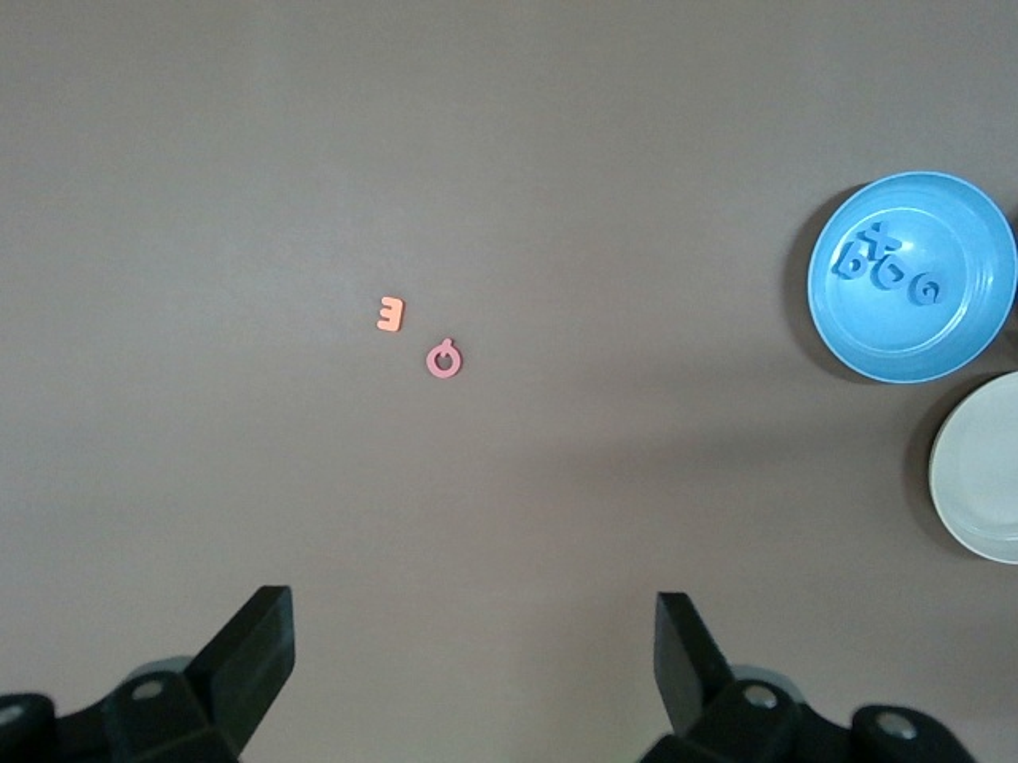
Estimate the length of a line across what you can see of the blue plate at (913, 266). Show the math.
Actual span ≈ 19.7 cm
Edge pixels: (913, 172), (913, 382)
Apparent span = 382 - 172 = 210 px
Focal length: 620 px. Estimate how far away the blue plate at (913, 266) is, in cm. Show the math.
Distance = focal length * actual span / apparent span = 620 * 19.7 / 210 = 58.2 cm
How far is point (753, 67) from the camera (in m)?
0.579
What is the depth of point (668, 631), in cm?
13.6
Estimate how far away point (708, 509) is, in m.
0.633
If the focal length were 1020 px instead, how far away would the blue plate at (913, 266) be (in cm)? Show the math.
Distance = focal length * actual span / apparent span = 1020 * 19.7 / 210 = 95.7 cm
